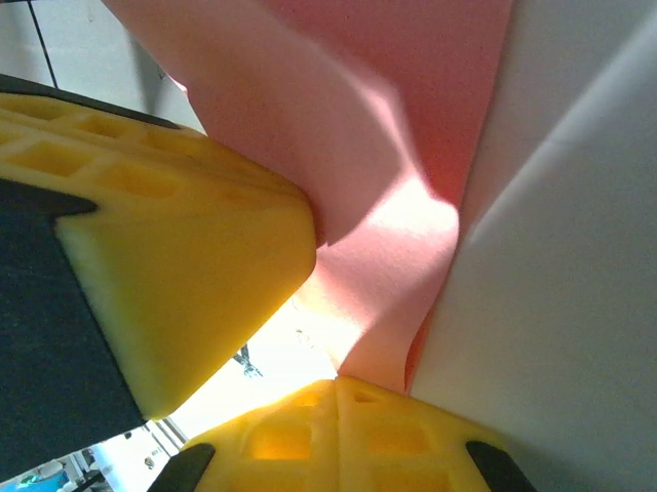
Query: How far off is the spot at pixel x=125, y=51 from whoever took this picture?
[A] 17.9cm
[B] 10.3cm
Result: B
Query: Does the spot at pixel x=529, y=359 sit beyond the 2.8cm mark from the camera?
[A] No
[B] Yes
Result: B
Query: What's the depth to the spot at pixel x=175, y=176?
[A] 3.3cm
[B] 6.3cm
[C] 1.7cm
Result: B
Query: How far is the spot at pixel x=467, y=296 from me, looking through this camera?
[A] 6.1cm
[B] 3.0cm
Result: A
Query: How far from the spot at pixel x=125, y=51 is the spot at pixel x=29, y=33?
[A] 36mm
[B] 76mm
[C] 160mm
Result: B
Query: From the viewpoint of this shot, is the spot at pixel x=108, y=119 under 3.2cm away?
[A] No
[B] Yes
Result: A
